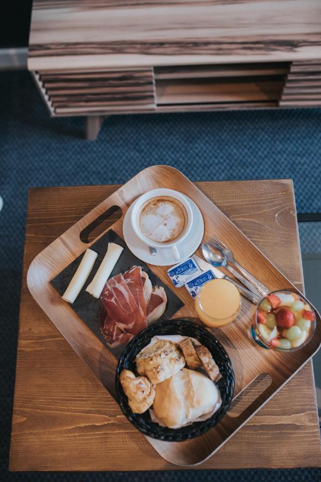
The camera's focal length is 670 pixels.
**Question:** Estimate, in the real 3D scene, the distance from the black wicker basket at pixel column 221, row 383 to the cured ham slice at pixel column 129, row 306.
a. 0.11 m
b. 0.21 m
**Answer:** b

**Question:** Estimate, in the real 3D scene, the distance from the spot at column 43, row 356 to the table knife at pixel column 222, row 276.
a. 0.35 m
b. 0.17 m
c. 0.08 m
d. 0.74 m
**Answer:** a

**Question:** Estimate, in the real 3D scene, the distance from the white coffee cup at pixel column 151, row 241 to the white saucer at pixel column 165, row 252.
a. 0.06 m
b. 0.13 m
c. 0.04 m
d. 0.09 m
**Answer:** c

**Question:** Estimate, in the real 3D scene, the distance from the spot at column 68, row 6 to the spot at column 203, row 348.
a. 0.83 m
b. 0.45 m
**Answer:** a

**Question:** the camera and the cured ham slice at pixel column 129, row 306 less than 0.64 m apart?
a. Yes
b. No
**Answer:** b

